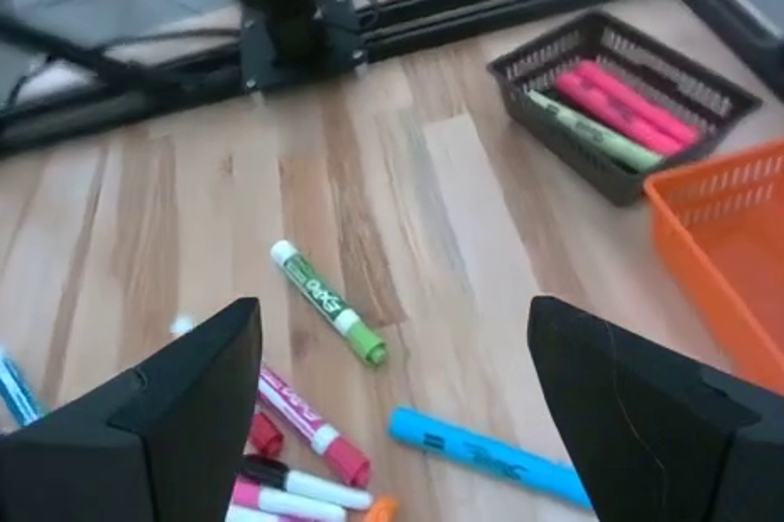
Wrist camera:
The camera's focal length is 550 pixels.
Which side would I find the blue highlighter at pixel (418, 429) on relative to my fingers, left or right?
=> right
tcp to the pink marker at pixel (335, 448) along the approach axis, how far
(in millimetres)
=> roughly 157 millimetres
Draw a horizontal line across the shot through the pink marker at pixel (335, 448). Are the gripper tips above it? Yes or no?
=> yes
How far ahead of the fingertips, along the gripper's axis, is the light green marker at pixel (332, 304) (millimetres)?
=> roughly 236 millimetres
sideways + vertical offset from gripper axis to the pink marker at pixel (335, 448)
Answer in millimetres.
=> left: 15 millimetres; down: 181 millimetres
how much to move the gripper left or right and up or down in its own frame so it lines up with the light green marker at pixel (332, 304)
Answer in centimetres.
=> left: 1.9 centimetres; down: 13.0 centimetres
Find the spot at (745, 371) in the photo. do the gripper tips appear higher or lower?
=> higher
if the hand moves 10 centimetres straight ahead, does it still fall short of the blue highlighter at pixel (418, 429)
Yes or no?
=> yes
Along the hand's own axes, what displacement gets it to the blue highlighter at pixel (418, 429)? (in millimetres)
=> right: 32 millimetres; down: 168 millimetres; forward: 157 millimetres
